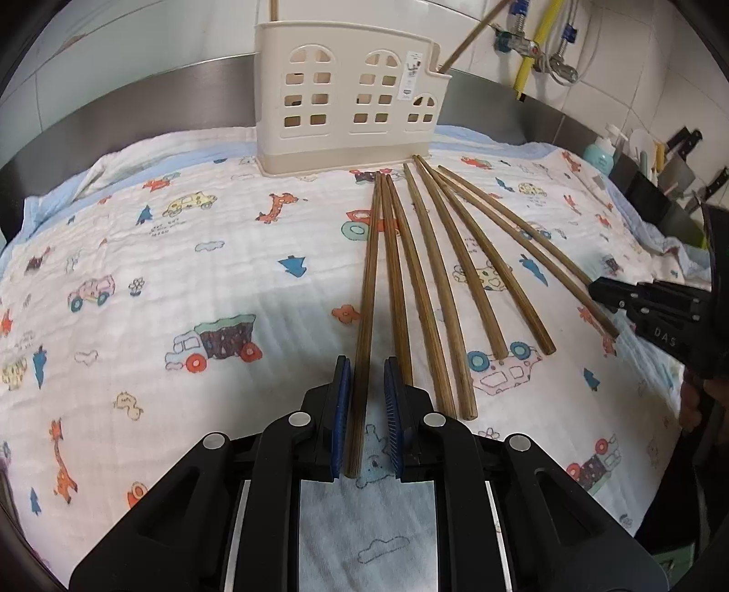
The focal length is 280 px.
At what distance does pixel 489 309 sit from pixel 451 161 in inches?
8.99

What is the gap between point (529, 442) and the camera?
0.203 ft

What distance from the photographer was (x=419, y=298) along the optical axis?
160 mm

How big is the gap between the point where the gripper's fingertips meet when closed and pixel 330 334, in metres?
0.03

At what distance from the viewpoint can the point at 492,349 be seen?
0.478ft

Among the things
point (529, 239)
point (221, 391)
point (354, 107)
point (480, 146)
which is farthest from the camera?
point (480, 146)

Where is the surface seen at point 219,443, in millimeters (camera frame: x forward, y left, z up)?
(61, 41, -41)

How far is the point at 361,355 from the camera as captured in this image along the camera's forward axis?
0.13 m

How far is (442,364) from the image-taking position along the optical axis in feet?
0.44

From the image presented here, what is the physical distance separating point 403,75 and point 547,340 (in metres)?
0.24

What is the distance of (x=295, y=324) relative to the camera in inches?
5.48

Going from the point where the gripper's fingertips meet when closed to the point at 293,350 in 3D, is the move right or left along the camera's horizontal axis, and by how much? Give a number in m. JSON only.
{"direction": "left", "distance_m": 0.035}

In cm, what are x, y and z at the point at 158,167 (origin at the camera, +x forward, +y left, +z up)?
(22.2, 23.1, 14.1)

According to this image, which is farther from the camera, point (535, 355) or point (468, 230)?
point (468, 230)

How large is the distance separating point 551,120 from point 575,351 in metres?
0.57

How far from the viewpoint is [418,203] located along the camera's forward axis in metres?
0.22

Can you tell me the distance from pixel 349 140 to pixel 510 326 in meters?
0.20

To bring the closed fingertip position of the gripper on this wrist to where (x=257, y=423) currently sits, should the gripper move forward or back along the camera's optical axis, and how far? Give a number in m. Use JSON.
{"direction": "back", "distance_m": 0.025}

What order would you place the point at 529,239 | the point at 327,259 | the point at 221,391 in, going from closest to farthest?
the point at 221,391 < the point at 327,259 < the point at 529,239

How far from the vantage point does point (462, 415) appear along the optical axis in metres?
0.12

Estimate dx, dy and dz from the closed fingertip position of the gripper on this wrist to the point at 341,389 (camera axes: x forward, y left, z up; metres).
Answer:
(-0.037, 0.009, 0.002)

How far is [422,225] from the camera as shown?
0.20 meters

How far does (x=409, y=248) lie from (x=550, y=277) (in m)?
0.12

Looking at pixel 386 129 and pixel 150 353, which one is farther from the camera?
pixel 386 129

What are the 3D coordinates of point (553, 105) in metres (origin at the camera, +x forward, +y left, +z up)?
(0.425, -0.425, 0.432)

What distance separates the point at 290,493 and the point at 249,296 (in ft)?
0.38

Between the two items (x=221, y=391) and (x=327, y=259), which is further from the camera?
(x=327, y=259)
